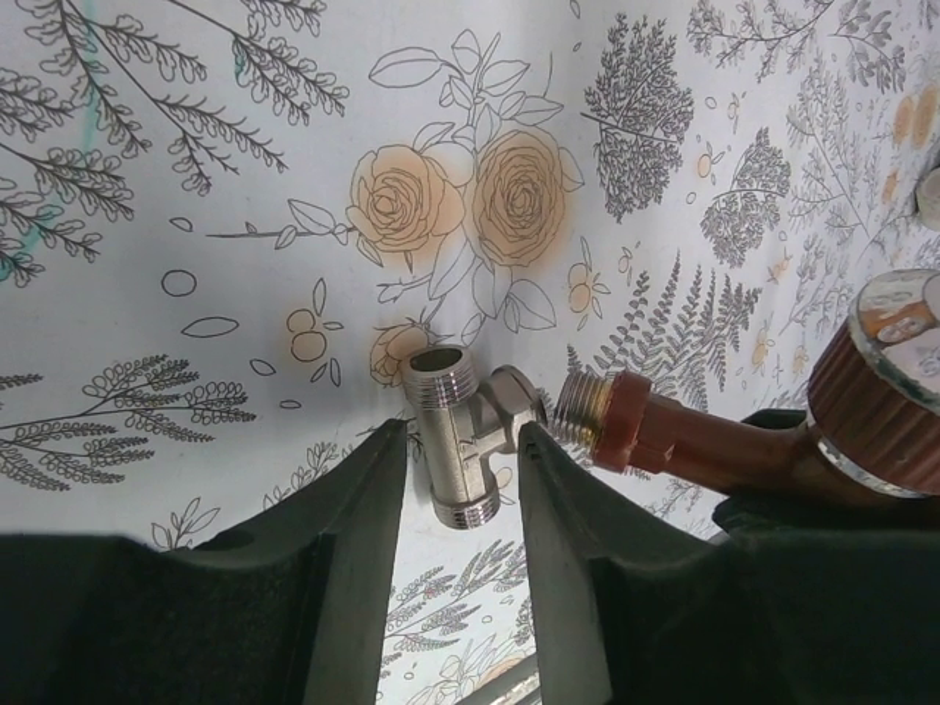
Operator: If a strip of tape covers one side edge of the picture far enough to hide the ribbed knob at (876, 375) but not the silvery T-shaped fitting, which edge is it on: left or right?
Robot: right
Operator: If a radar at the camera scanned the scene, which of the silvery T-shaped fitting or the ribbed knob would give the shorter echo delay?
Robot: the ribbed knob
Operator: Approaching the ribbed knob to sweep it apart from the silvery T-shaped fitting: come at it from the right or left, in camera terms?
Robot: left
Operator: With one ping from a sonar on the camera, would it pick up the echo off the silvery T-shaped fitting after the one off the ribbed knob?
Robot: yes
